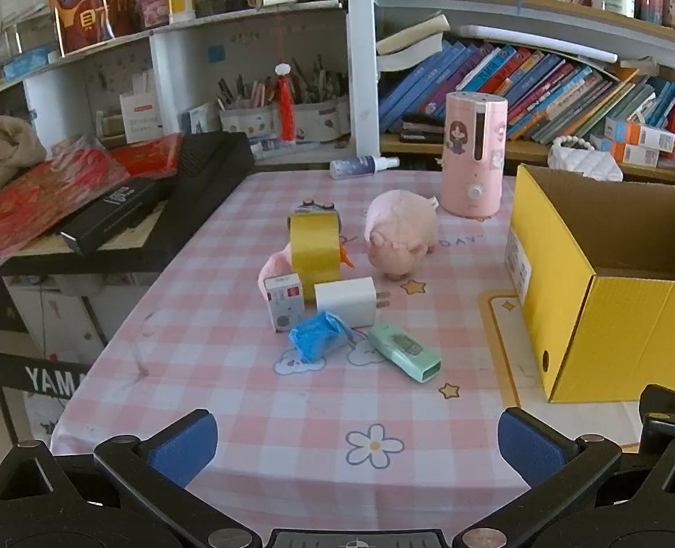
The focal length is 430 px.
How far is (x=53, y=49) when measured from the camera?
30.54 inches

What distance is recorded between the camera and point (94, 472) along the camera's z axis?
7.8 centimetres

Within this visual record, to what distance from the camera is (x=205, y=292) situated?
18.42 inches

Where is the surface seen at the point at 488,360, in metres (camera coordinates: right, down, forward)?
(0.128, 0.073, 0.349)

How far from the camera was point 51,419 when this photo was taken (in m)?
1.077

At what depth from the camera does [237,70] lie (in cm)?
98.0

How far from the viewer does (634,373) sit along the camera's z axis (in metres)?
0.274

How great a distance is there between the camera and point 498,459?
266mm

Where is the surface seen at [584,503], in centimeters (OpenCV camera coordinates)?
(4.8, 4.4, 6.5)

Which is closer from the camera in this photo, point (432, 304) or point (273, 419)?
point (273, 419)

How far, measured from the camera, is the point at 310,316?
0.398 m

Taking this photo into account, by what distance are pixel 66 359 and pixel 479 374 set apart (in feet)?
4.452

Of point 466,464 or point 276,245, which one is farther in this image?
point 276,245

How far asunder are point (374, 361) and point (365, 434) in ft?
0.254

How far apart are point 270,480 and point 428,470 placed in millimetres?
108

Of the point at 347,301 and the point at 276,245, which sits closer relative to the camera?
the point at 347,301

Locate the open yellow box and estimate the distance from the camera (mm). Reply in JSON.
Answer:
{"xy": [647, 314], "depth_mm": 245}

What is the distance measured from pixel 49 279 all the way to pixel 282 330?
3.532 ft

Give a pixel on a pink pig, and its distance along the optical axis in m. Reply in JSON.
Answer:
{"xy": [400, 240], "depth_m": 0.429}
